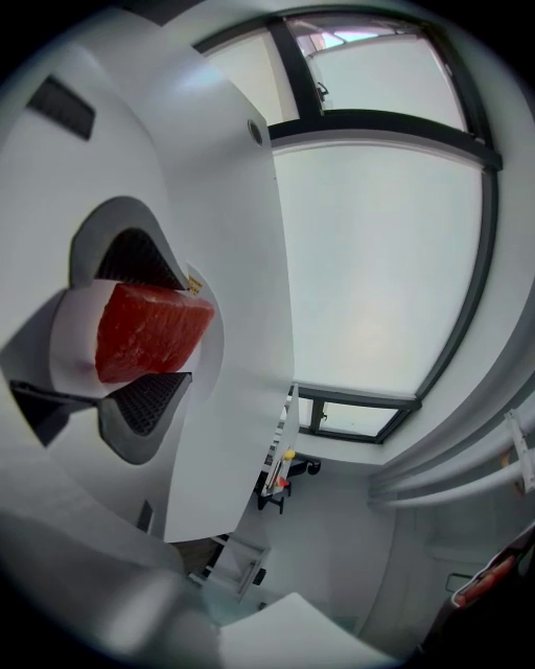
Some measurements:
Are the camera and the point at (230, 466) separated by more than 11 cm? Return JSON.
{"answer": true}
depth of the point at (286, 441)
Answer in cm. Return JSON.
{"answer_cm": 77.1}
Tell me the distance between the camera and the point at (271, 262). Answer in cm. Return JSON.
{"answer_cm": 33.5}
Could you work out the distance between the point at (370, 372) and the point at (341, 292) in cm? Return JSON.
{"answer_cm": 66.1}
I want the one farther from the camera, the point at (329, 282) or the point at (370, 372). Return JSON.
{"answer": "point at (370, 372)"}
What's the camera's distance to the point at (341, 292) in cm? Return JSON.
{"answer_cm": 77.2}
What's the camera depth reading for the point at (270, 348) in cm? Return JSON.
{"answer_cm": 37.5}
